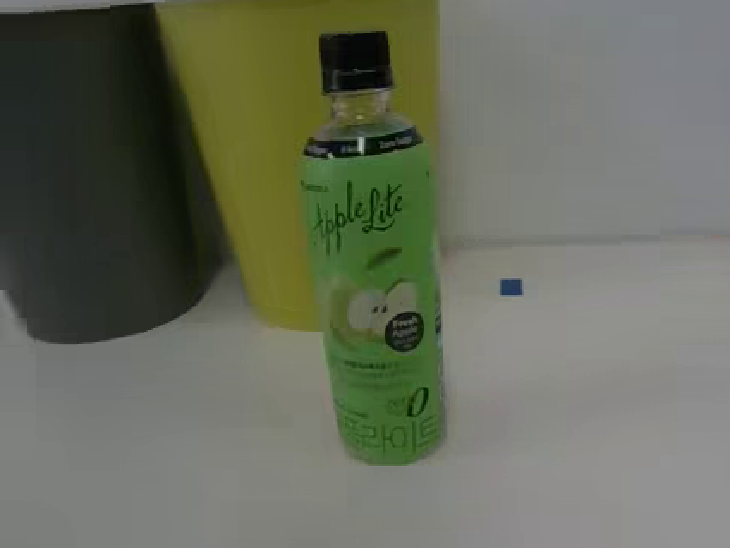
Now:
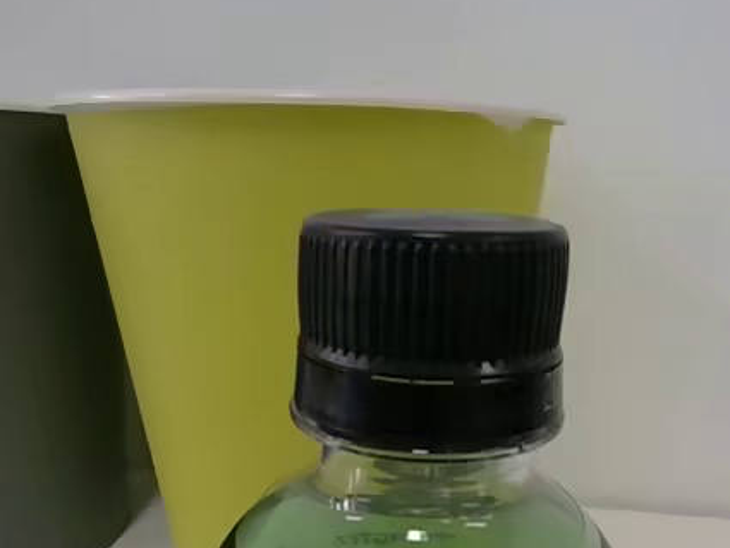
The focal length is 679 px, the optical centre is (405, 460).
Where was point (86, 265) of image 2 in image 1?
[161, 107]
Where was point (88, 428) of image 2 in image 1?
[173, 221]
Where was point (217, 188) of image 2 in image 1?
[260, 39]
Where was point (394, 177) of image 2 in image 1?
[352, 22]
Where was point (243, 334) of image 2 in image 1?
[281, 124]
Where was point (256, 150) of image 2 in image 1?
[279, 15]
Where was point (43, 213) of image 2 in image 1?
[138, 72]
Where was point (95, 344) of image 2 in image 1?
[171, 162]
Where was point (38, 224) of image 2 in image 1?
[136, 80]
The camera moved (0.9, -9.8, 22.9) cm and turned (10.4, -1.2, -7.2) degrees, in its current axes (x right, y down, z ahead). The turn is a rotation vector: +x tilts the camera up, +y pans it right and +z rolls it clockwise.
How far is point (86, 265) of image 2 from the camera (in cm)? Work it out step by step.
In image 1: (161, 107)
Lens distortion: small
Corrected for the turn = (161, 107) rotated by (-10.4, 1.2, 7.2) degrees = (229, 229)
Disparity in x = 229 - 86 = 143 px
Pixels from centre = 229 - 405 = -176 px
Depth = (focal length * move right - pixels from centre * move ahead) / disparity = (679 * 0.9 - (-176) * 22.9) / 143 = (611.1 - (-4030.4)) / 143 = 4641.5 / 143 = 32.5 cm
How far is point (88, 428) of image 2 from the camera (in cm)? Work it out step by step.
In image 1: (173, 221)
Lens distortion: small
Corrected for the turn = (173, 221) rotated by (-10.4, 1.2, 7.2) degrees = (222, 329)
Disparity in x = 222 - 88 = 134 px
Pixels from centre = 222 - 405 = -183 px
Depth = (focal length * move right - pixels from centre * move ahead) / disparity = (679 * 0.9 - (-183) * 22.9) / 134 = (611.1 - (-4190.7)) / 134 = 4801.8 / 134 = 35.8 cm
